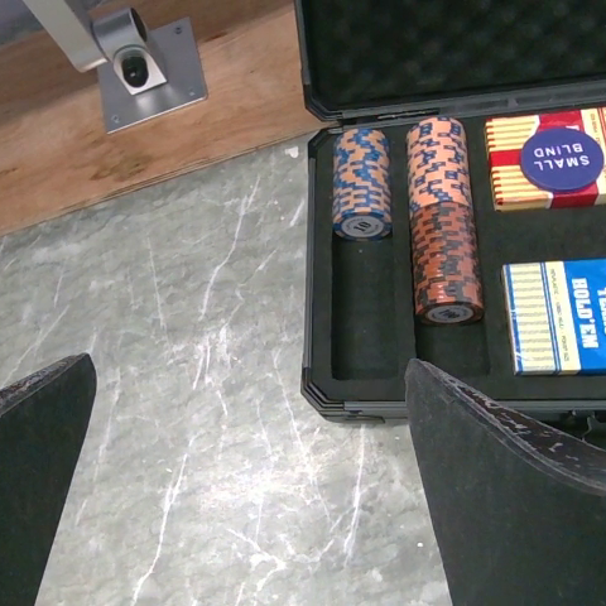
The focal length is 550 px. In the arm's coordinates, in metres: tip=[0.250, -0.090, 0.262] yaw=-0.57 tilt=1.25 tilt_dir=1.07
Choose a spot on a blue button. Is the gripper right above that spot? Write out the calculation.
Blue button: pixel (563, 158)
Going straight down, the gripper lands at: (337, 453)
Offset right in the picture ≈ 0.153 m
Offset up in the picture ≈ 0.167 m
Picture right, in the arm's axes = (cos(yaw), sin(yaw)) = (cos(-0.57), sin(-0.57)) = (0.842, -0.540)
Picture up, in the arm's axes = (-sin(yaw), cos(yaw)) = (0.540, 0.842)
Move = offset right × picture right + offset up × picture up = 0.153 × (0.842, -0.540) + 0.167 × (0.540, 0.842) = (0.219, 0.058) m
New position = tip + move = (0.250, -0.090) + (0.219, 0.058) = (0.469, -0.032) m
Distance to move = √(0.219² + 0.058²) = 0.227 m
Lined up (within 0.02 m)? 0.227 ≥ 0.02, so no
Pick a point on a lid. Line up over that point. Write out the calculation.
Lid: pixel (407, 51)
Going straight down, the gripper lands at: (337, 453)
Offset right in the picture ≈ 0.066 m
Offset up in the picture ≈ 0.269 m
Picture right, in the arm's axes = (cos(yaw), sin(yaw)) = (cos(-0.57), sin(-0.57)) = (0.842, -0.540)
Picture up, in the arm's axes = (-sin(yaw), cos(yaw)) = (0.540, 0.842)
Move = offset right × picture right + offset up × picture up = 0.066 × (0.842, -0.540) + 0.269 × (0.540, 0.842) = (0.201, 0.191) m
New position = tip + move = (0.250, -0.090) + (0.201, 0.191) = (0.451, 0.101) m
Distance to move = √(0.201² + 0.191²) = 0.277 m
Lined up before the move (within 0.02 m)? 0.277 ≥ 0.02, so no
